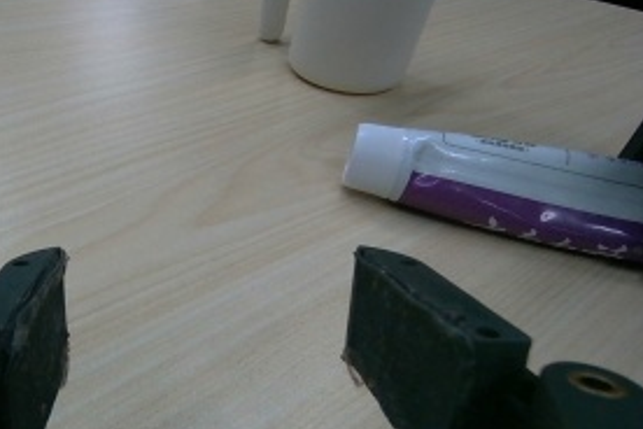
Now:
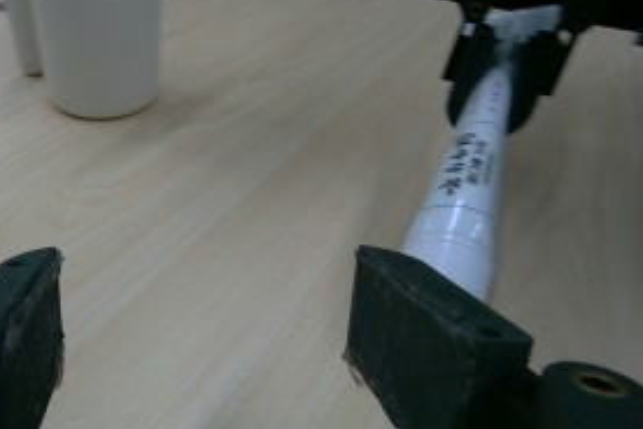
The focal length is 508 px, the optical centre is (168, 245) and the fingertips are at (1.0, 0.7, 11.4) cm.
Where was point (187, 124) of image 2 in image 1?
[434, 113]
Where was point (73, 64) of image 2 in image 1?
[328, 35]
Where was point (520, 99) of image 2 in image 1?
out of view
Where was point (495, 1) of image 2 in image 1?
out of view
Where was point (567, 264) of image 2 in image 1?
out of view
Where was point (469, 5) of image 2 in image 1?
out of view
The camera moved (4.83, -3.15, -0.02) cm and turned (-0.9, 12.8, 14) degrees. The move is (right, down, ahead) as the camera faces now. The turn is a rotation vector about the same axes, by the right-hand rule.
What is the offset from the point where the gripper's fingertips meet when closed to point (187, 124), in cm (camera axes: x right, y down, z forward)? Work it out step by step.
In image 1: (434, 113)
Lens distortion: small
With the camera's turn undone = (434, 113) rotated by (0.9, -12.8, -14) degrees = (268, 72)
Shift in x = 268 − 187 = 81 px
Pixels from centre = 268 − 168 = 100 px
Depth = (focal length × move right − pixels from centre × move ahead) / shift = (508 × 4.83 − 100 × (-0.02)) / 81 = (2453.64 − (-2)) / 81 = 2455.64 / 81 = 30.3 cm
Right of the camera = (x − centre x) × depth / focal length = (187 − 168) × 30.3 / 508 = 1.1 cm
Down from the camera = (y − centre y) × depth / focal length = (124 − 245) × 30.3 / 508 = -7.2 cm
From the fingertips = (right, down, depth) − fingertips = (1.1, -7.2, 30.3) − (1.0, 0.7, 11.4) = (0.1, -7.9, 18.9) cm
Between the fingers? no
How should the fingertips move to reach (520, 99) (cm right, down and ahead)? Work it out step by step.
In image 1: out of view, so can't triangulate
Depth by eye ≈ 20.9 cm
Right of the camera ≈ 14.7 cm
Down from the camera ≈ -6.1 cm
From the fingertips = (right, down, depth) − fingertips = (14.7, -6.1, 20.9) − (1.0, 0.7, 11.4) = (13.7, -6.8, 9.5) cm
Between the fingers? no
